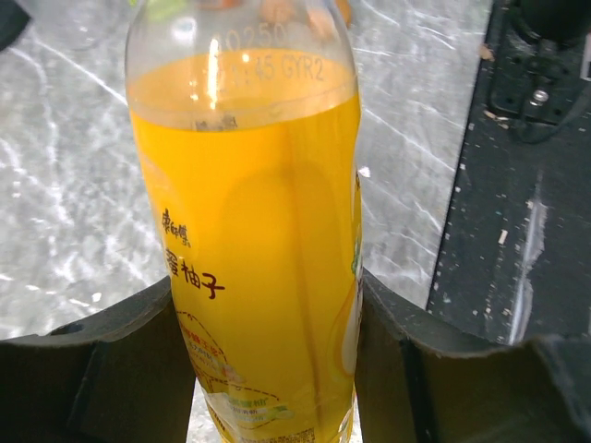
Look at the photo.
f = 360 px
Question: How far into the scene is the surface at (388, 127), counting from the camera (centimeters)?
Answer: 31.3

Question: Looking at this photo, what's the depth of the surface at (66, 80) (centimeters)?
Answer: 33.8

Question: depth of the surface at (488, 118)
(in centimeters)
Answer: 30.9

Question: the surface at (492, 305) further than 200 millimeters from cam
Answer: yes

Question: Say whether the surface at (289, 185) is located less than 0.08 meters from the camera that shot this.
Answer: yes

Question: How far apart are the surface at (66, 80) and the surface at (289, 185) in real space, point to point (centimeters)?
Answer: 37.3

